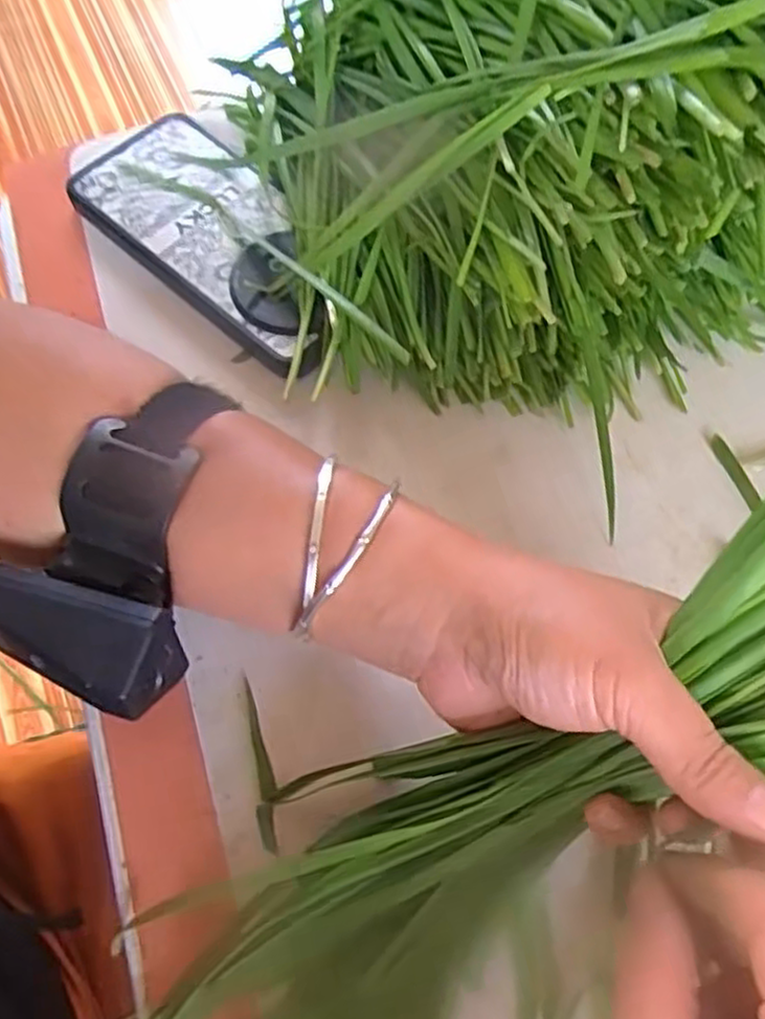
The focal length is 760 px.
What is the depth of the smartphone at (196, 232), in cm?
35.6
